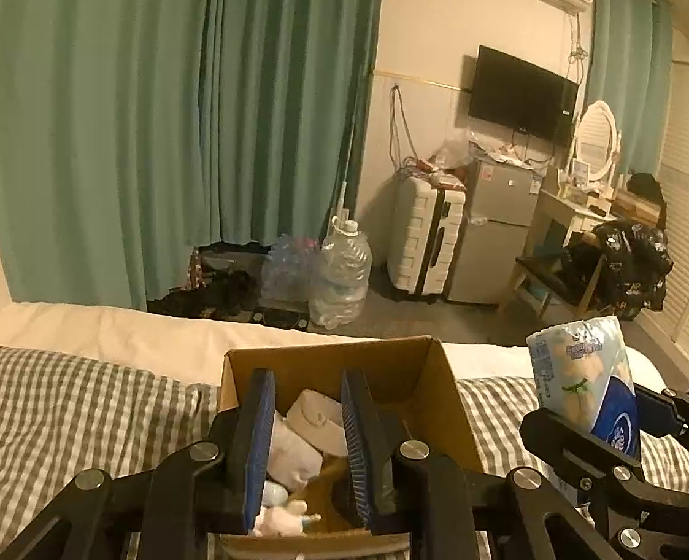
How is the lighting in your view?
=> The room is lit with a dim, warm, yellowish indoor light.
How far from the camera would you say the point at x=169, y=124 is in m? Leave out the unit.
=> 1.4
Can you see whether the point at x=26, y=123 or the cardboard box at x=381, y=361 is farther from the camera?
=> point at x=26, y=123
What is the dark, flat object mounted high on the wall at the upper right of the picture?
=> It is a flat-screen television.
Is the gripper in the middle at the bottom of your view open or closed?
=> It is open, with a gap between its two jaws.
